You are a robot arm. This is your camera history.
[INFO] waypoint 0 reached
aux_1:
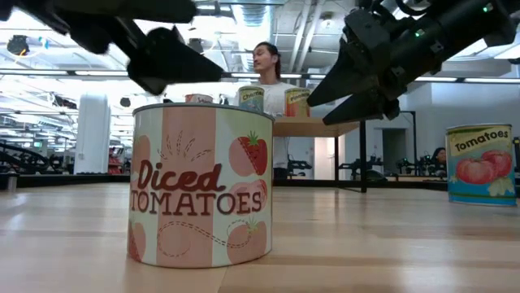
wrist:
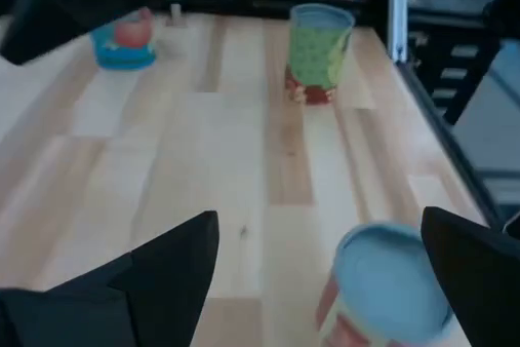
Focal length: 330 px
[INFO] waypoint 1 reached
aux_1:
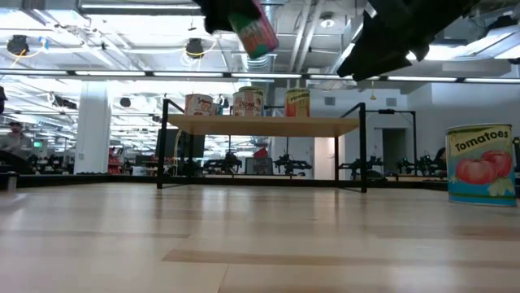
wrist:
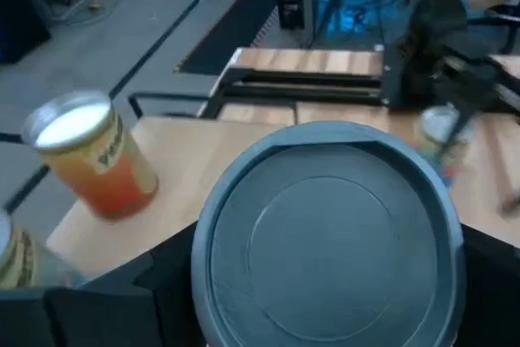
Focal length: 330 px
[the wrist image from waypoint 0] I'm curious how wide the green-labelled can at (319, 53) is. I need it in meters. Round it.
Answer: 0.06 meters
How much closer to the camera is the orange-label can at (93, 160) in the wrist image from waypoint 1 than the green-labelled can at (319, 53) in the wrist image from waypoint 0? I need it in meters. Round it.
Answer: 0.07 meters
